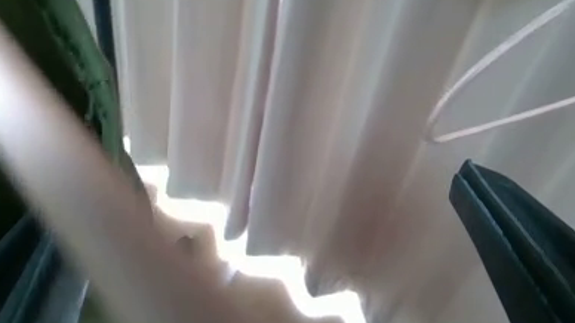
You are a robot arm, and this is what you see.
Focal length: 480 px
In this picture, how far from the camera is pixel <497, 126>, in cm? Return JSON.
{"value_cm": 71.9}
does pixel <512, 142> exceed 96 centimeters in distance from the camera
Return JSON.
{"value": false}
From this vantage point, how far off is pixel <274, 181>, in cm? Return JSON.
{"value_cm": 101.1}
